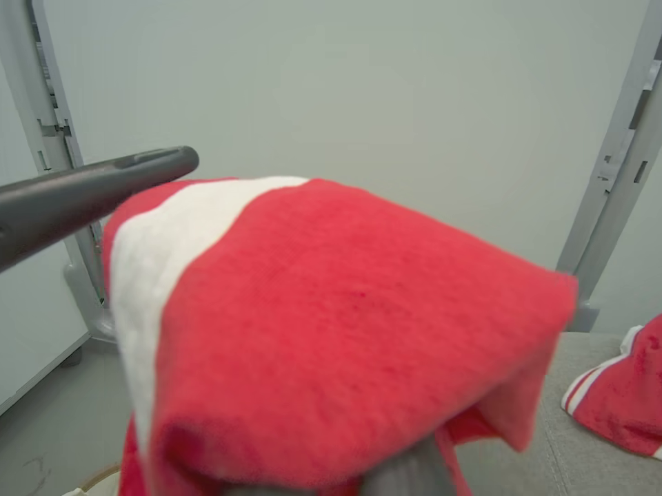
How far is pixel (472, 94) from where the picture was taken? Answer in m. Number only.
0.513
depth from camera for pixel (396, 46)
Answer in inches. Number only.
19.7
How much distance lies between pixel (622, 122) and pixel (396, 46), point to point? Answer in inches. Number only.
14.0
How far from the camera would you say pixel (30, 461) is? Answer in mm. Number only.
548
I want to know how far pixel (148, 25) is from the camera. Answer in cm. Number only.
54.0
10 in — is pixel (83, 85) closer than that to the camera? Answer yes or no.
no
